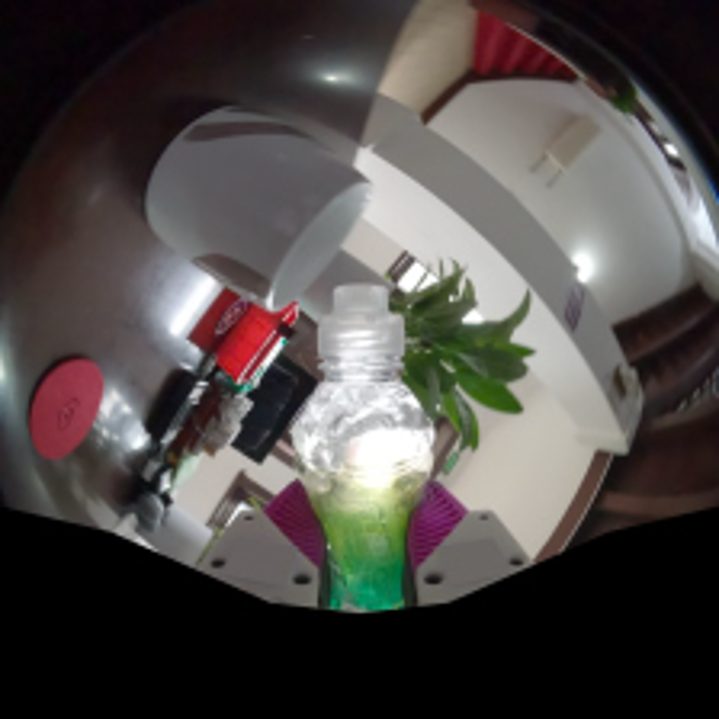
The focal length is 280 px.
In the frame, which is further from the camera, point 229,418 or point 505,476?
point 505,476

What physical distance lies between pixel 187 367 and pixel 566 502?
2.542 metres

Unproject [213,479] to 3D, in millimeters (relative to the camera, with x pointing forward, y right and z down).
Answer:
(2661, -1692, 1396)

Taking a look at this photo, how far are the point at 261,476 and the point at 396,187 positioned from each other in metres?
3.144

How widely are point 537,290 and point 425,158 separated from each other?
0.743 m

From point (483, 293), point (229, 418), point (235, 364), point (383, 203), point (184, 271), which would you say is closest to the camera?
point (184, 271)

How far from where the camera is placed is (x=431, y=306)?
572 mm

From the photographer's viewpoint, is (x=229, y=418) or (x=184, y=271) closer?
(x=184, y=271)

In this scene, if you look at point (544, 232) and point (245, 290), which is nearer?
point (245, 290)

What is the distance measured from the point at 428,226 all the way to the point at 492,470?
2894 mm

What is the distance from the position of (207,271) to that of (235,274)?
0.026 m

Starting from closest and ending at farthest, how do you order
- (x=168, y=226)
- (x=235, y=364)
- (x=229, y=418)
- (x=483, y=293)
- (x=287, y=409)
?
(x=168, y=226) → (x=235, y=364) → (x=229, y=418) → (x=287, y=409) → (x=483, y=293)

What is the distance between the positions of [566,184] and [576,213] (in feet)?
1.157

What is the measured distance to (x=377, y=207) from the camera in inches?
47.59

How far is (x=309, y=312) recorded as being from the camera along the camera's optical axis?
520mm

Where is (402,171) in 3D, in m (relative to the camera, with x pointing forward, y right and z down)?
(0.907, 0.161, -0.725)

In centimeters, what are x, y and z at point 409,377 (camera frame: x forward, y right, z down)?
(52.1, 9.0, 3.6)

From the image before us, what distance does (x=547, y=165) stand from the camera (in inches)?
72.55

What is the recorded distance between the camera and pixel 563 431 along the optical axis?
2157 mm

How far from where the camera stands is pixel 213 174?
0.080 meters

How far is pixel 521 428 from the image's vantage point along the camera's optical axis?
289.5 cm

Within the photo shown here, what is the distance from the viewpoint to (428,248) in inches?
49.92

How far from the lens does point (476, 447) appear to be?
511 mm
